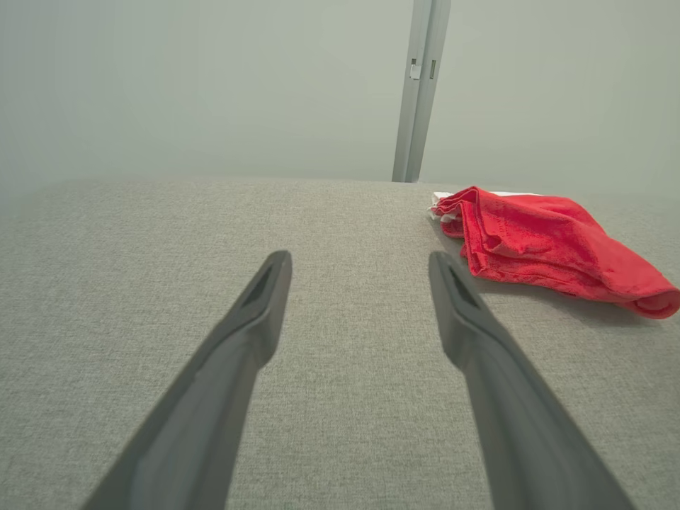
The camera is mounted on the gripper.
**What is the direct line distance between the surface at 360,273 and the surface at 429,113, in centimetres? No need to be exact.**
57 cm

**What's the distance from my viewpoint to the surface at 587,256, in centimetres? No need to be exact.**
25 cm

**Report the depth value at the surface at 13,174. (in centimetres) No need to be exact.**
78 cm

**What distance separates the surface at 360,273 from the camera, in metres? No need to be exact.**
0.30 m

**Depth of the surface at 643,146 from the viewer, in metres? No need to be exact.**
0.77 m

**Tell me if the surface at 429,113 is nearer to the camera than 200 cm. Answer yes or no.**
yes

